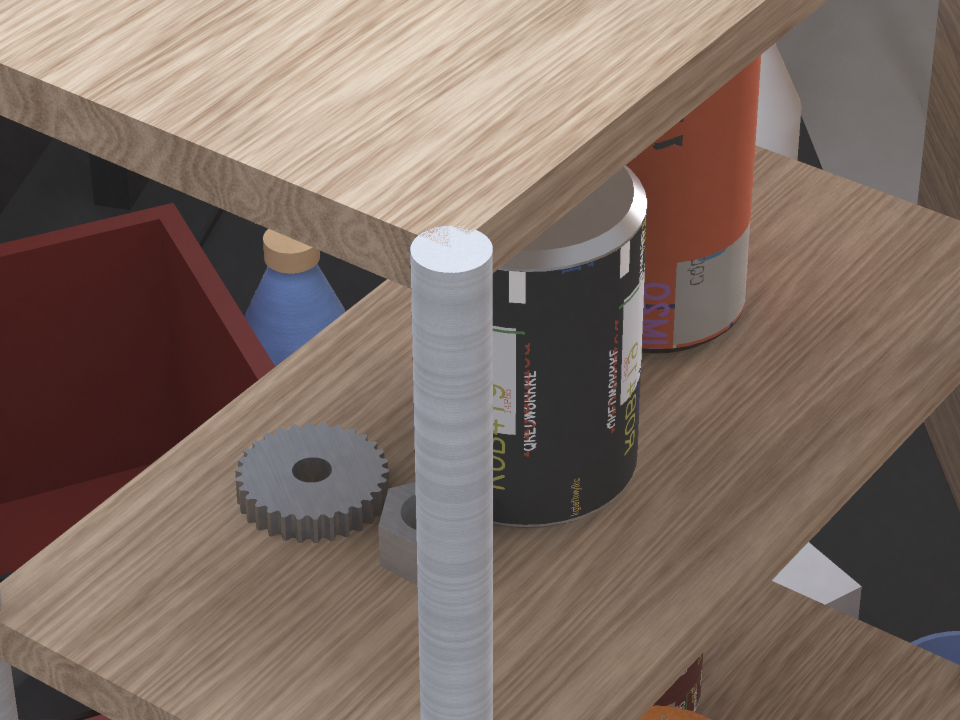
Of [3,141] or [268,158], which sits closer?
[268,158]

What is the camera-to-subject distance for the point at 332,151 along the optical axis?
71.7 centimetres

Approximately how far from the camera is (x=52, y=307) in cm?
156.6

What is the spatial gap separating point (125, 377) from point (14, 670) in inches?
7.48

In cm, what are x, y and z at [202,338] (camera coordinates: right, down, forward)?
(-14.9, -1.2, 153.8)

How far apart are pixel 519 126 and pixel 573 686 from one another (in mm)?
216

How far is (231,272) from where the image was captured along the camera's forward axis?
1.815 metres

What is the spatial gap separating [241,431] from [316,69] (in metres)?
0.247

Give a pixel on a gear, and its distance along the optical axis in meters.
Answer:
(315, 504), 0.924 meters

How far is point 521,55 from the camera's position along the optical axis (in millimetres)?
753

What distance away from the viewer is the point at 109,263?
61.62 inches

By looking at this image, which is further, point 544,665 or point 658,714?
point 658,714

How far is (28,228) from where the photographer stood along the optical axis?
1.837 meters

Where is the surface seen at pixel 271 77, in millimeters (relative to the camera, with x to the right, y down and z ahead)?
(-54, -73, 745)

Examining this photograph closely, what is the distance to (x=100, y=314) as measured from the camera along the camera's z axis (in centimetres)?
158.2

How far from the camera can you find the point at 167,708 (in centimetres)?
86.4

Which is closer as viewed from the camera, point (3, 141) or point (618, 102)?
point (618, 102)

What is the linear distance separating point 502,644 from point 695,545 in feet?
0.255
